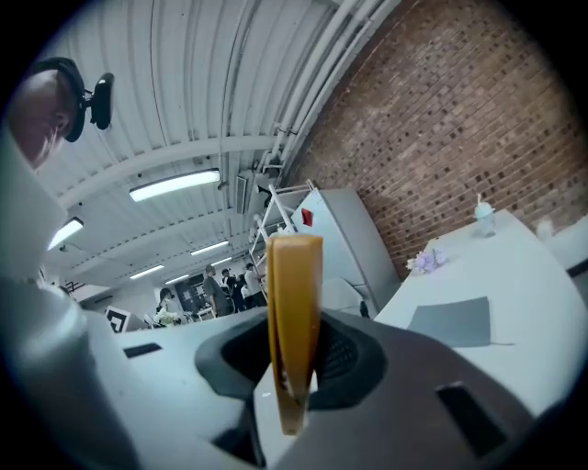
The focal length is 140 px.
Q: In this picture, how far from the camera is pixel (381, 179)? Tell me briefly.
A: About 45.5 inches from the camera.
Q: What is the Euclidean distance between pixel (209, 185) and pixel (412, 262)? Tell me briefly.
A: About 115.2 inches apart.
Q: How far are pixel (403, 293) and pixel (381, 179) from each other? Tell me briefly.
A: approx 43.6 inches
Q: From the camera's viewpoint, is pixel (209, 185) closer in than pixel (403, 293)?
A: No
Q: Who's farther from the camera here, pixel (412, 262) or pixel (401, 131)? Tell me briefly.
A: My answer is pixel (401, 131).
